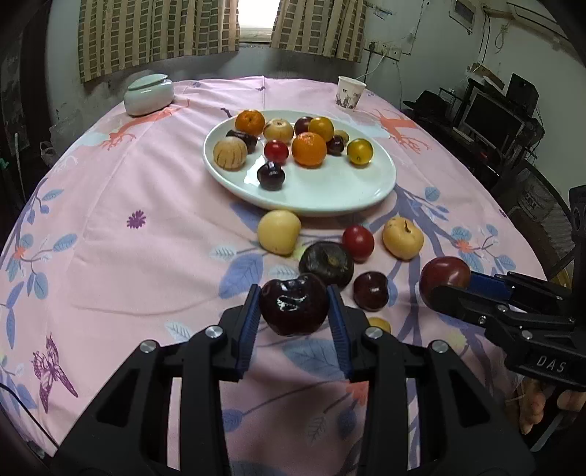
How much more remote from the camera is pixel (x=197, y=281) than pixel (x=356, y=346) in metres?
Answer: Behind pixel (x=356, y=346), at a greater camera distance, sits pixel (x=197, y=281), by 0.095m.
how far is pixel (x=305, y=385) from pixel (x=428, y=210) in real life
Answer in metres.
Answer: distance from pixel (x=428, y=210) to pixel (x=305, y=385) is roughly 0.268m
Say which is more distant from the camera: pixel (x=206, y=205) or pixel (x=305, y=385).
Answer: Of pixel (x=206, y=205) and pixel (x=305, y=385), the one sitting further away is pixel (x=206, y=205).
What distance separates pixel (x=395, y=53) from the camera in metres?
Answer: Pixel (x=395, y=53) appears at a camera distance of 0.928m.
Need the farther of pixel (x=428, y=210) and pixel (x=296, y=130) from the camera.
Answer: Ranking pixel (x=428, y=210) and pixel (x=296, y=130) by depth, the farther comes out as pixel (x=296, y=130).
I need the actual distance from pixel (x=395, y=53) to pixel (x=296, y=130), not the on-screen one. Answer in metres.
Answer: The distance from pixel (x=395, y=53) to pixel (x=296, y=130) is 1.255m.
